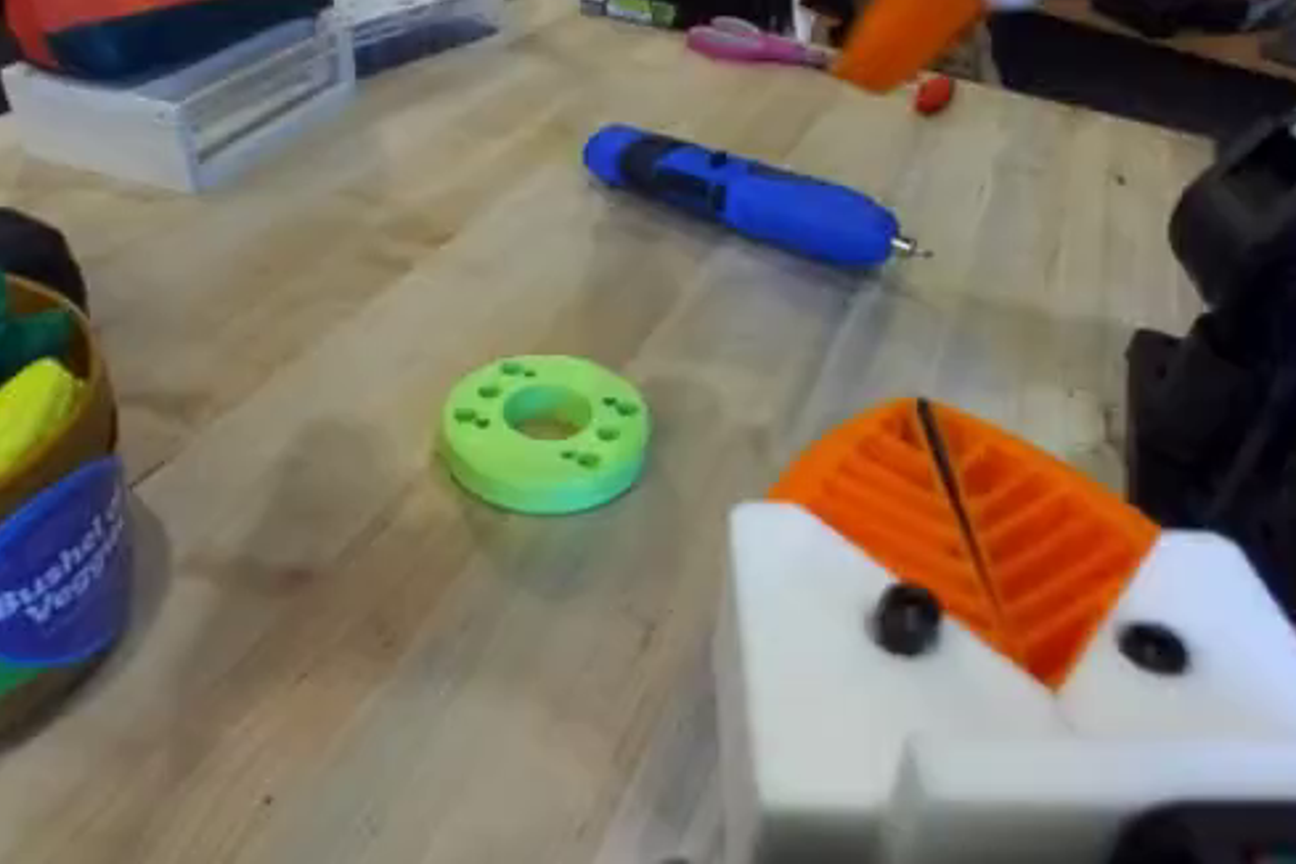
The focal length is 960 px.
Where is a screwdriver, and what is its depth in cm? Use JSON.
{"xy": [796, 213], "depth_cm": 56.1}
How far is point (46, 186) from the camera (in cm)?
54.6
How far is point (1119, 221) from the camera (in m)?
0.69
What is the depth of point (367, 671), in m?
0.32
